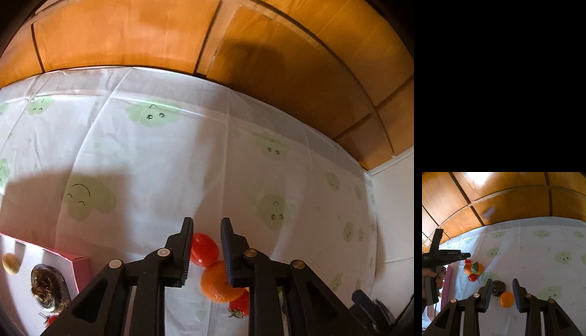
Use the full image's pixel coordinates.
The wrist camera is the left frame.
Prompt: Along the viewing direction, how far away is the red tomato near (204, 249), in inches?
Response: 4.8 in

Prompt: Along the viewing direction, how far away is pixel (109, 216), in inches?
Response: 4.8 in

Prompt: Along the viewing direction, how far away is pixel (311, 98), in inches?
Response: 9.0 in

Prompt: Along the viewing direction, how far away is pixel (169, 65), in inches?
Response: 8.3 in

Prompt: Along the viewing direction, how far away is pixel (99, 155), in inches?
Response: 5.3 in

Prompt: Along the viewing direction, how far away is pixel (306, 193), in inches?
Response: 8.2 in

